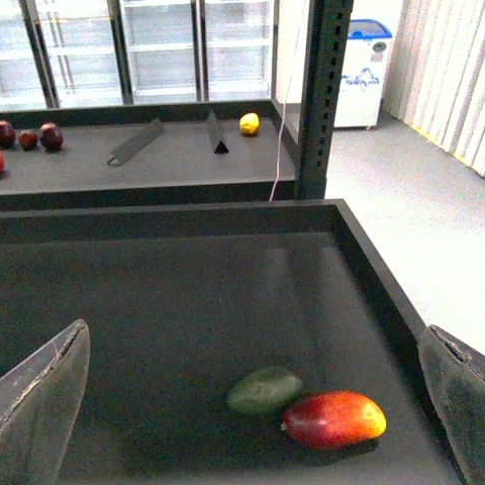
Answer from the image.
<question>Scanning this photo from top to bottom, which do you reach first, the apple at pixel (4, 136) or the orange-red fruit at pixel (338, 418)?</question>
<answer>the apple</answer>
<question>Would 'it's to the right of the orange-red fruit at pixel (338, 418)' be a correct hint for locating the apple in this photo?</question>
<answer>no</answer>
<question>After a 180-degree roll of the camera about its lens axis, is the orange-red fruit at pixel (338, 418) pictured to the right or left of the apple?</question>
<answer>left</answer>
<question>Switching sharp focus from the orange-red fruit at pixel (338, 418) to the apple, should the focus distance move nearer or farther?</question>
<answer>farther</answer>
